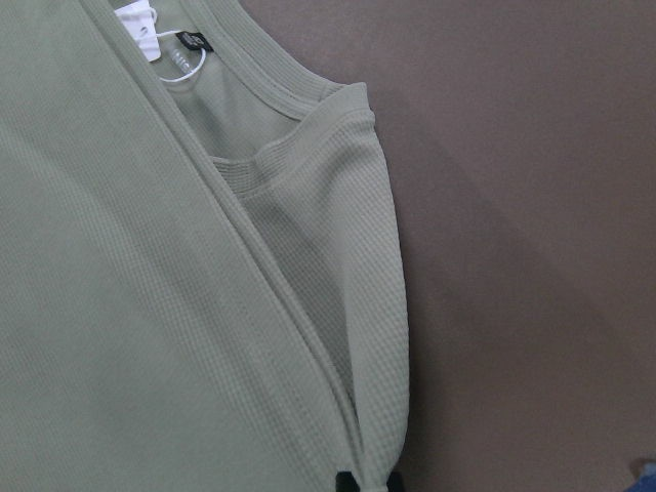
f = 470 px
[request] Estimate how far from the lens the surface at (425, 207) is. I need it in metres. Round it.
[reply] 0.22 m
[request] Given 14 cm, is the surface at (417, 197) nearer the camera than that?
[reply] no
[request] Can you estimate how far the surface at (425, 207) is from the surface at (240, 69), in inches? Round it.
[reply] 5 in
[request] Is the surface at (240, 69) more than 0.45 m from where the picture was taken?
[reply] no
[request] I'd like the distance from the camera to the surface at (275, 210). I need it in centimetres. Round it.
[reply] 23 cm
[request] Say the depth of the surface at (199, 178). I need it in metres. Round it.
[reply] 0.22 m
